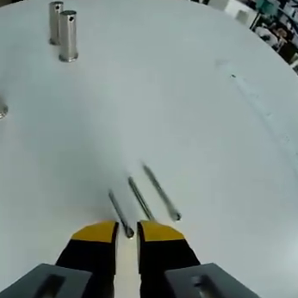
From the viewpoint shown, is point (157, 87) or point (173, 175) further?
point (157, 87)

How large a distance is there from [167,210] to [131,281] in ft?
0.208

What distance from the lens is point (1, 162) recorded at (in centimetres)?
11.8

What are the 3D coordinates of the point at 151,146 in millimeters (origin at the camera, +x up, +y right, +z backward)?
(2, 2, -167)

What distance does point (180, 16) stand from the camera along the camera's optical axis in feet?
1.309

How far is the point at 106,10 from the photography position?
311 millimetres

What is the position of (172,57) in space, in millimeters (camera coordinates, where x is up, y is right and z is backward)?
(138, 40, -257)

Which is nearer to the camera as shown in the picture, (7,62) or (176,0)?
(7,62)

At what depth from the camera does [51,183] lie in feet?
0.413

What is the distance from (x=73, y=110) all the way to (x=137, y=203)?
0.348 feet

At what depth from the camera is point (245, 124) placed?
0.744 ft

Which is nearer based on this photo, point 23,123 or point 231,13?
point 23,123

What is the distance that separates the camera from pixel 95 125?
0.162m

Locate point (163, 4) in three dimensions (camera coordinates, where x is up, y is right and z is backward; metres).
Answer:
(0.450, 0.070, -0.443)

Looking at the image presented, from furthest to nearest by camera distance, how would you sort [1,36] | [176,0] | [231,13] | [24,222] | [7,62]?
[231,13] > [176,0] > [1,36] > [7,62] > [24,222]

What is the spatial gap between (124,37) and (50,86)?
16.0cm

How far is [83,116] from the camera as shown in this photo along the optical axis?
6.40 inches

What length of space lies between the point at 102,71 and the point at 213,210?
193 mm

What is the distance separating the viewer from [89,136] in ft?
0.507

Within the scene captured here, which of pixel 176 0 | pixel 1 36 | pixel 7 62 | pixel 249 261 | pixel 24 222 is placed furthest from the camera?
pixel 176 0

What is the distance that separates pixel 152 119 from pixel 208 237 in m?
0.124

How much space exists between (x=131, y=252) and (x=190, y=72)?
237 millimetres

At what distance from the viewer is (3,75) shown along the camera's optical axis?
0.523 ft
